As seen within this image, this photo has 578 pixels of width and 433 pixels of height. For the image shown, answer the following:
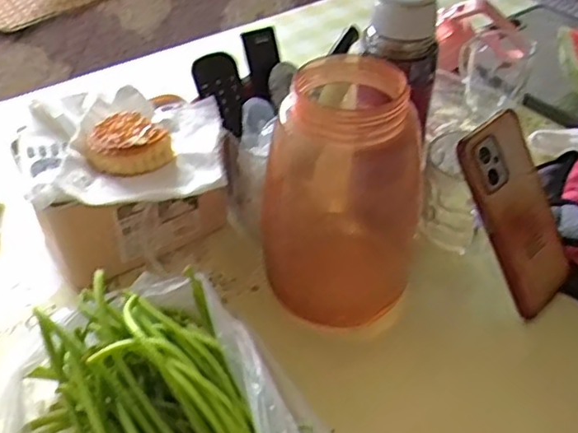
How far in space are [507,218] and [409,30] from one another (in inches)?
6.51

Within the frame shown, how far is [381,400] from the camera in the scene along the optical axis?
549 mm

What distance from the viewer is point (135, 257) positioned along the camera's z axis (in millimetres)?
548

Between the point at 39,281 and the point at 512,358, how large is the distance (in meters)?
0.42

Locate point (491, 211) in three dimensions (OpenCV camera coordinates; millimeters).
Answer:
(159, -4, 477)

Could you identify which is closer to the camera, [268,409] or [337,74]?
[268,409]

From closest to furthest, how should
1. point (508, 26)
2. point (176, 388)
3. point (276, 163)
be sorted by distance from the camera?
point (176, 388) → point (276, 163) → point (508, 26)

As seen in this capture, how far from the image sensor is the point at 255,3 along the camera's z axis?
1.41 meters

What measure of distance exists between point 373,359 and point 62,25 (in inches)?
37.42

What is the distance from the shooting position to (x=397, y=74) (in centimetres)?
42.2

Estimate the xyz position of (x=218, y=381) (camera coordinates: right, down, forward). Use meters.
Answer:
(-0.046, 0.108, 0.399)

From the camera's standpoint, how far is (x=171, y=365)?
0.38 m

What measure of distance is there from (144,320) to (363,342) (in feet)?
0.73

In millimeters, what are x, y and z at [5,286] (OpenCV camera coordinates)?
(-253, 63, 543)

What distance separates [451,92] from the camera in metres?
0.73

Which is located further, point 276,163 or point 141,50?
point 141,50

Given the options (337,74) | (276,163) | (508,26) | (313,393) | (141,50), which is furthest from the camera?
(141,50)

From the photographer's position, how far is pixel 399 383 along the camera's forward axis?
55.0 cm

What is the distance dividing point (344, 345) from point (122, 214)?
0.750ft

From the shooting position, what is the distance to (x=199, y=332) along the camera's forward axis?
1.378ft

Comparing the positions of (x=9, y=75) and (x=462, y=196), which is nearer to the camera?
(x=462, y=196)

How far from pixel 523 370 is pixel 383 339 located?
0.397 feet

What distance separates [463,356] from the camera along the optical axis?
53.6 centimetres
